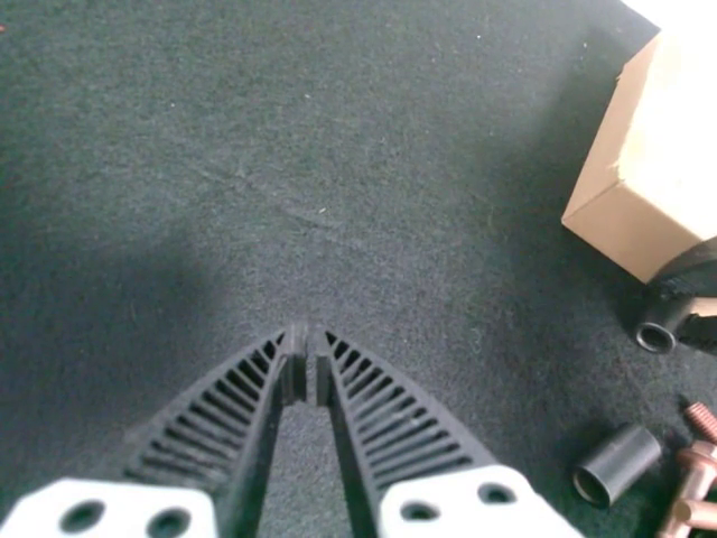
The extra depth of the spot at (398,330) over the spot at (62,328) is 3 centimetres.
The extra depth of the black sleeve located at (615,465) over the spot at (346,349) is 7 centimetres.
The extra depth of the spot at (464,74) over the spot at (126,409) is 10 centimetres.
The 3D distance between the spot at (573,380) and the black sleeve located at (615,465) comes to 3 centimetres.
